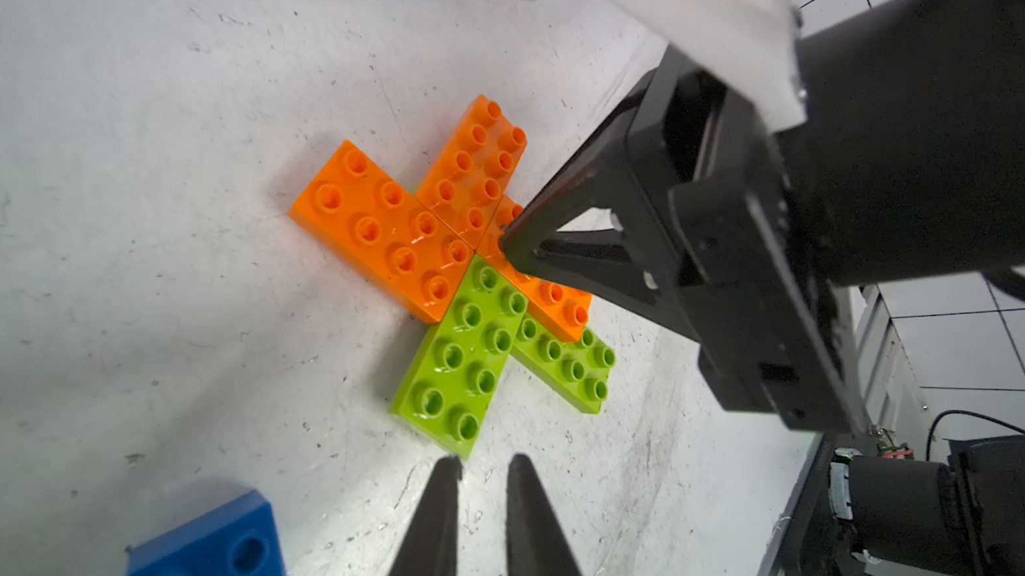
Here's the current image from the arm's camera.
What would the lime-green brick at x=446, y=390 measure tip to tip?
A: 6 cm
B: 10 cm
A: 6 cm
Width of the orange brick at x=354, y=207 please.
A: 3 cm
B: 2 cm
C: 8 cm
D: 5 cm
A: 3 cm
